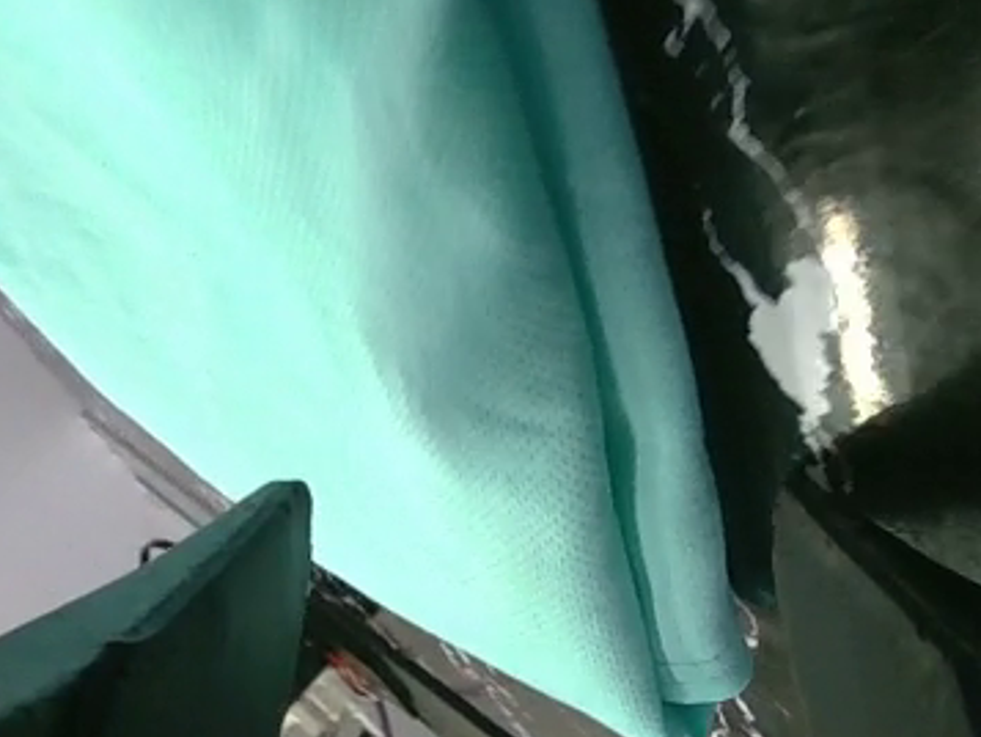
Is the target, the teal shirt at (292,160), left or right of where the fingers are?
left
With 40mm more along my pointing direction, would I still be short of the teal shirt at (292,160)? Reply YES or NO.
NO
